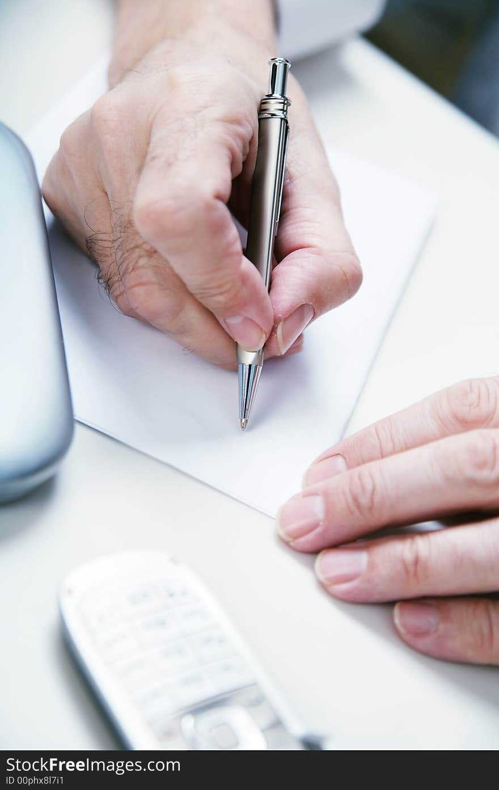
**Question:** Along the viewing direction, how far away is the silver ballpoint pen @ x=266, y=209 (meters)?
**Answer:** Around 0.342 meters.

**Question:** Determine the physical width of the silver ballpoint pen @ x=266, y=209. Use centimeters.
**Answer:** Around 0.9 centimeters.

